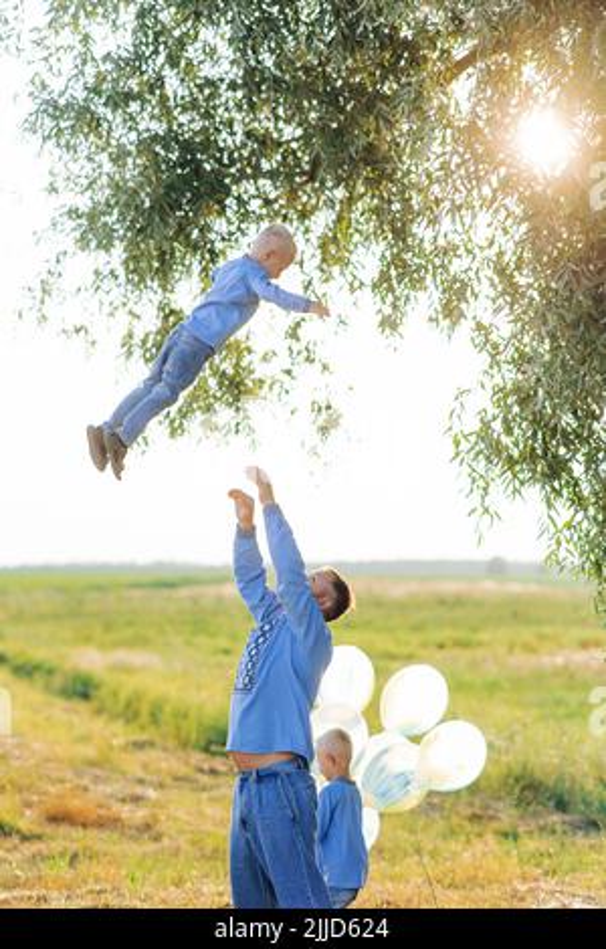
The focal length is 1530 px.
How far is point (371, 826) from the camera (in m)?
8.03
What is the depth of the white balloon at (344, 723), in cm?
799.6
